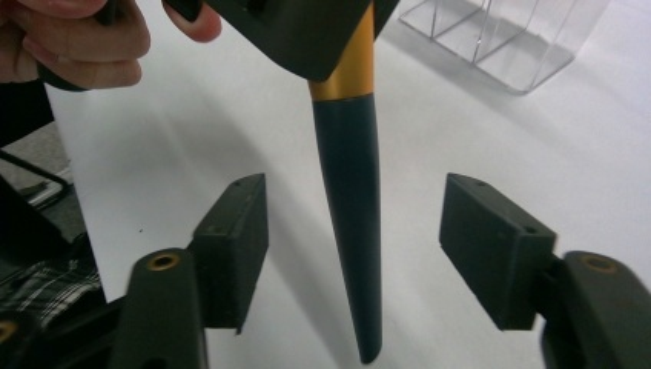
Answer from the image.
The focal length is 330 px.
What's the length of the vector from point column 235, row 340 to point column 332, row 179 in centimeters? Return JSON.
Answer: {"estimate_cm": 12.6}
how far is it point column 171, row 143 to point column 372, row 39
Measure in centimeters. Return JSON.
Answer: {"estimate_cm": 21.1}
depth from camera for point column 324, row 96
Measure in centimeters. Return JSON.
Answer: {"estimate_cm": 8.5}
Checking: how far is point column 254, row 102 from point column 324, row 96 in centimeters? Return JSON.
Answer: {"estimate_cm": 18.9}
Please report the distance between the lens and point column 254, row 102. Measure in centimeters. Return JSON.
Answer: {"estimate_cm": 26.1}
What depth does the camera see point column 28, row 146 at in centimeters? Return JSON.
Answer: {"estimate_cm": 125.1}
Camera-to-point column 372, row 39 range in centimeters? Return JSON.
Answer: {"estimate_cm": 8.3}
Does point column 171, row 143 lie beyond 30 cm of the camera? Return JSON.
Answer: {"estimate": false}
